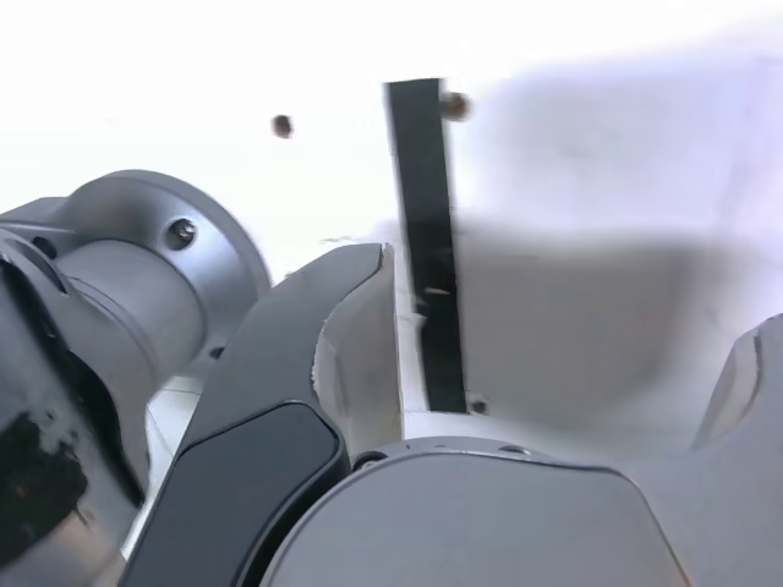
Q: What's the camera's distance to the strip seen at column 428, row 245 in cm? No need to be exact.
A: 19 centimetres
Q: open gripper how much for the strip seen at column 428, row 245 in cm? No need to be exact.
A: 2 centimetres
